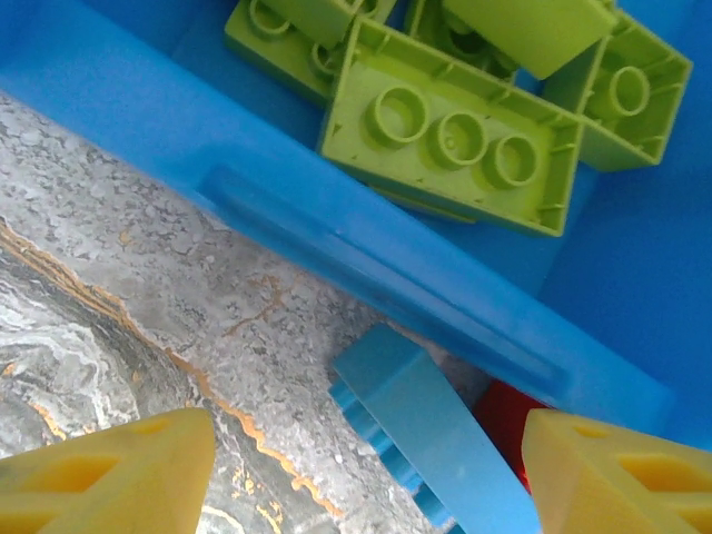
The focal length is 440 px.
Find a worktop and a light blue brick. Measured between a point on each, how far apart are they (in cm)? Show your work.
Worktop: at (167, 300), depth ≈ 11.2 cm
Light blue brick: at (428, 434), depth ≈ 10.3 cm
Difference in the image plane ≈ 7.3 cm
Depth difference = 11.2 - 10.3 = 0.9 cm
Straight-line distance = √(difference in the image plane² + depth difference²) = √(7.3² + 0.9²) = 7.4 cm
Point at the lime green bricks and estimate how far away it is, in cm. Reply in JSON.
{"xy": [451, 134], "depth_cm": 10.6}
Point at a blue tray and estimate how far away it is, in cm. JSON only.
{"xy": [334, 234], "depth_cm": 6.7}
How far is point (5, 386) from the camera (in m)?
0.103
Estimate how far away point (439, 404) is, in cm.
10.3
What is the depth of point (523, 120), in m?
0.112
